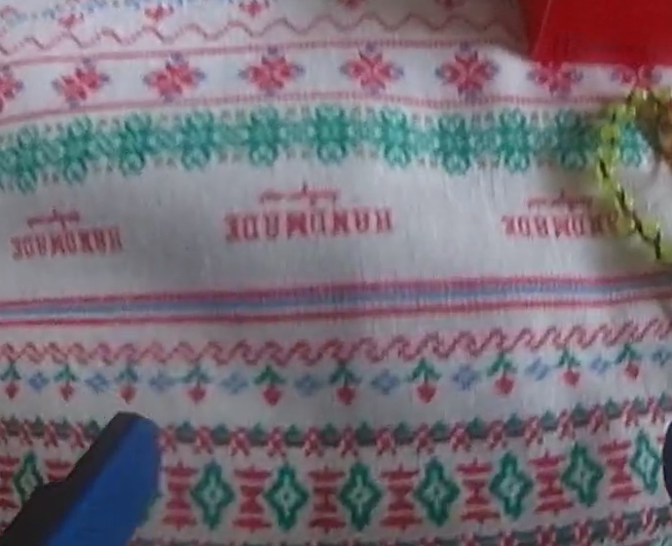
Measured point to point, the surface at (146, 212) and the surface at (463, 210) are 3.2 inches apart.
Along the camera's viewing axis, the surface at (463, 210) is 6.0 inches out.
The distance from the surface at (406, 448) to the surface at (651, 335) is 2.8 inches.
From where the picture was taken, the surface at (62, 153) is about 6.0 inches away.
As the crow flies, the surface at (135, 92) to the surface at (62, 153) is 1.1 inches.
In camera coordinates, the surface at (406, 448) has a depth of 5.4 inches.
